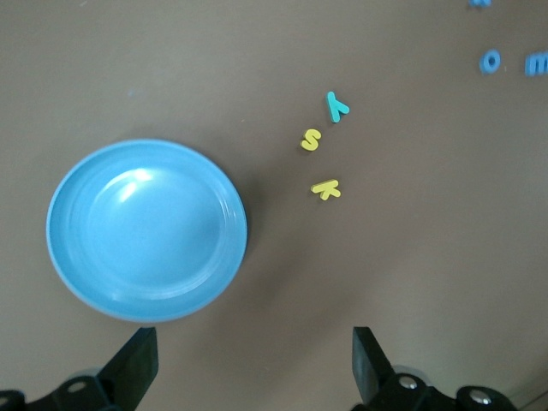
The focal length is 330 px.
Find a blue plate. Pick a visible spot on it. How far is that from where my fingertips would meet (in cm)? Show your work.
Where the fingertips would meet: pixel (255, 334), depth ≈ 16.4 cm
Blue plate: pixel (146, 229), depth ≈ 36.2 cm
Forward = object depth - fingertip depth = 36.2 - 16.4 = 19.8 cm
Right of the fingertips ≈ -13.2 cm
Down from the fingertips ≈ -4.0 cm
Straight-line distance = √(forward² + right² + down²) = √(19.8² + (-13.2)² + (-4.0)²) = 24.1 cm
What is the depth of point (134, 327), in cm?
38.8
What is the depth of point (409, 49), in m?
0.391
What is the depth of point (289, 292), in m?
0.425
